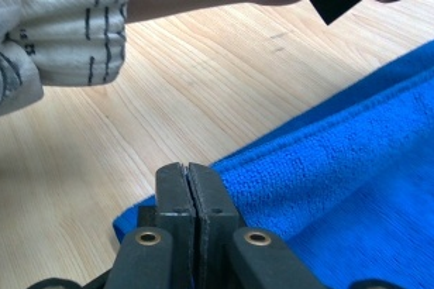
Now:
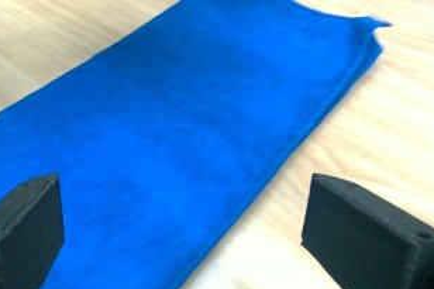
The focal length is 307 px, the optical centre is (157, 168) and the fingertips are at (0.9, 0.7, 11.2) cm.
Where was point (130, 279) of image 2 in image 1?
out of view
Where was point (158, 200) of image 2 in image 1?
out of view
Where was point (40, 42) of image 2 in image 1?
[241, 108]
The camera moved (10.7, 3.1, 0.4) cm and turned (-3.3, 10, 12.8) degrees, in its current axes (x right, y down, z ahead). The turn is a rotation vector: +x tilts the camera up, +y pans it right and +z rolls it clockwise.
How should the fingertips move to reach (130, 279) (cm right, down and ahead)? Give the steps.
Same point in image 1: out of view, so can't triangulate
Depth: about 13.7 cm
Right of the camera = (x - centre x) * depth / focal length = (130 - 157) * 13.7 / 307 = -1.2 cm
Down from the camera = (y - centre y) * depth / focal length = (279 - 168) * 13.7 / 307 = 5.0 cm
Offset = (right, down, depth) - fingertips = (-1.2, 5.0, 13.7) - (0.9, 0.7, 11.2) = (-2.1, 4.3, 2.5) cm
Is that point where the fingertips would close? no
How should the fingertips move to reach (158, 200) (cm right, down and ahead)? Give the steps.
Same point in image 1: out of view, so can't triangulate
Depth: about 15.8 cm
Right of the camera = (x - centre x) * depth / focal length = (158 - 157) * 15.8 / 307 = 0.1 cm
Down from the camera = (y - centre y) * depth / focal length = (200 - 168) * 15.8 / 307 = 1.6 cm
Offset = (right, down, depth) - fingertips = (0.1, 1.6, 15.8) - (0.9, 0.7, 11.2) = (-0.8, 0.9, 4.6) cm
Is that point where the fingertips would close? no
